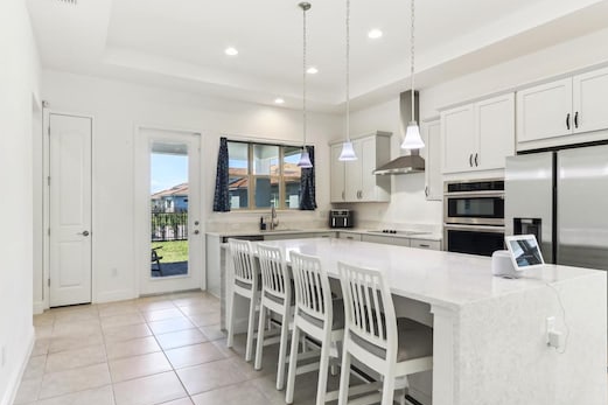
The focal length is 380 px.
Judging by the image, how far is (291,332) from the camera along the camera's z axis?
3514 millimetres

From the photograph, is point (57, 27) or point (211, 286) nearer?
point (57, 27)

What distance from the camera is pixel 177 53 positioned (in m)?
4.62

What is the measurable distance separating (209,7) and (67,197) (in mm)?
2904

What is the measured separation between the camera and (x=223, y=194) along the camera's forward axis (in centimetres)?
554

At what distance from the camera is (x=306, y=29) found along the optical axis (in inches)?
159

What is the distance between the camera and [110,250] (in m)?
4.91

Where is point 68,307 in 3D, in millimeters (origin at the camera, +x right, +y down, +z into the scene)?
(-2885, 1285, 4571)

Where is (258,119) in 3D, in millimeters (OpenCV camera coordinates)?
(-725, -1309, 6057)

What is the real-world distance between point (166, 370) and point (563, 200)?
340 cm

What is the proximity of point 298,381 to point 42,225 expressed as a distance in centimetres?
362

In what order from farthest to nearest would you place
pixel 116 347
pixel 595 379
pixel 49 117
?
pixel 49 117, pixel 116 347, pixel 595 379

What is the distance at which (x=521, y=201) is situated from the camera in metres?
3.43

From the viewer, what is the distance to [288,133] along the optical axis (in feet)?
20.7

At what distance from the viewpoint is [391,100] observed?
585cm

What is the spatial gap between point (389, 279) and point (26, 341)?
302cm

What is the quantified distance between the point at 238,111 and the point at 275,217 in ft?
5.73

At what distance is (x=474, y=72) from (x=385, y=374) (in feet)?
13.6

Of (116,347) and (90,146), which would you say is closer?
(116,347)

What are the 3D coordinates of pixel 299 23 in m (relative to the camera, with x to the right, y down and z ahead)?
(-0.05, -1.81, 3.91)

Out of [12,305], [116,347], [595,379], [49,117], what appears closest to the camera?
[595,379]

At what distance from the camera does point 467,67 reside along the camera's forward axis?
14.9 ft

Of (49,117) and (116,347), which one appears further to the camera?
(49,117)
